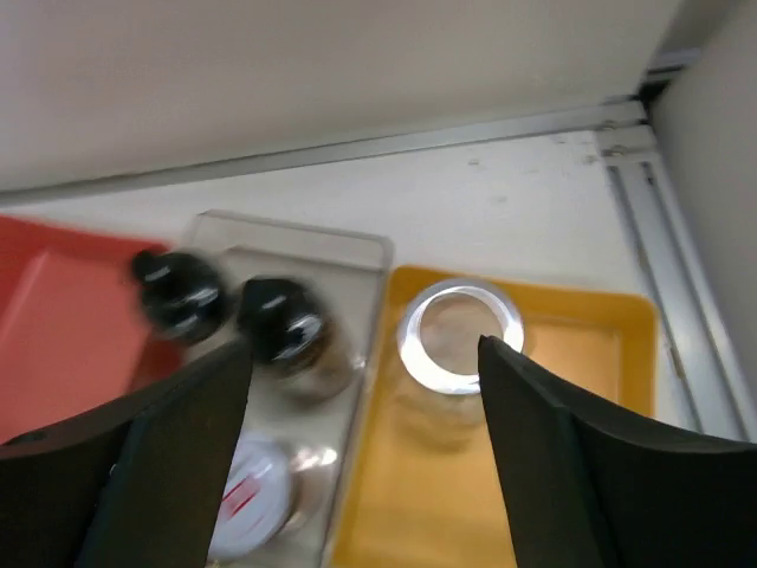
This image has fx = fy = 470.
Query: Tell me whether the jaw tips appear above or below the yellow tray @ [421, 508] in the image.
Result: In the image, the jaw tips are above the yellow tray @ [421, 508].
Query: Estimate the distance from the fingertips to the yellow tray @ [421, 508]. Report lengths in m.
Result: I estimate 0.227 m.
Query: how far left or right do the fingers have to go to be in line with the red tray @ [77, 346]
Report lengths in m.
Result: 0.254 m left, roughly.
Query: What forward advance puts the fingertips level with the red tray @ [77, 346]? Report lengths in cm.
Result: 13.7 cm from the fingertips.
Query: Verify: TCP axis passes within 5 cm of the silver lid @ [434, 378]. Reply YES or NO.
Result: NO.
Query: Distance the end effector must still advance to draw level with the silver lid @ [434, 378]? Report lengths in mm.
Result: 45 mm more.
